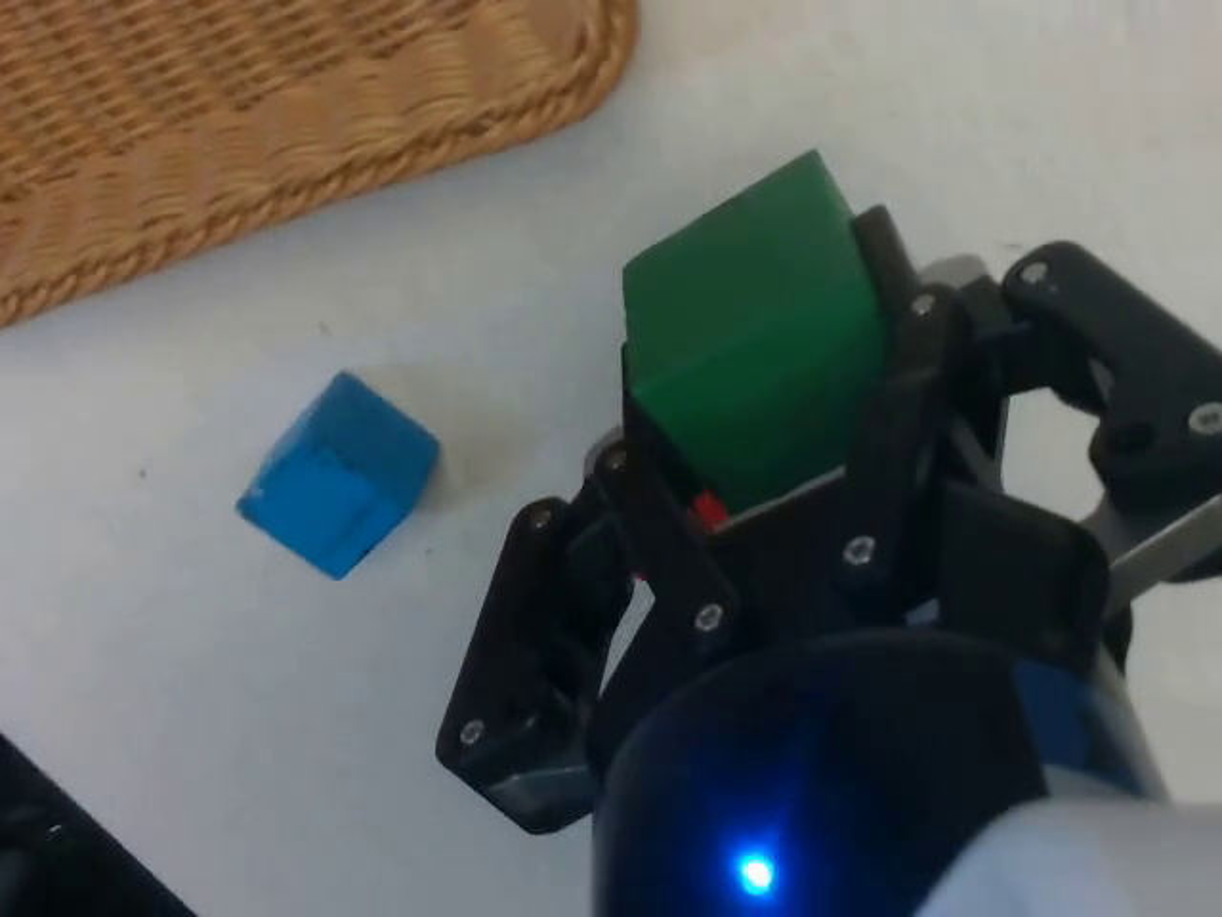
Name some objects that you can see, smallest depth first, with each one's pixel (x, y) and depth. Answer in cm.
- brown wicker tray: [138, 136]; 39.6 cm
- blue cube: [352, 467]; 42.3 cm

